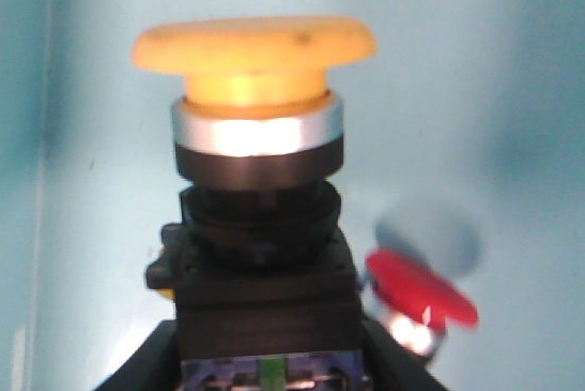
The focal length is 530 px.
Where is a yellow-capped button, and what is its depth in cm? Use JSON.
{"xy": [248, 62], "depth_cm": 7.6}
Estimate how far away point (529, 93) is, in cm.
18.0
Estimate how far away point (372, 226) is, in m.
0.189
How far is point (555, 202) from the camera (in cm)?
18.5
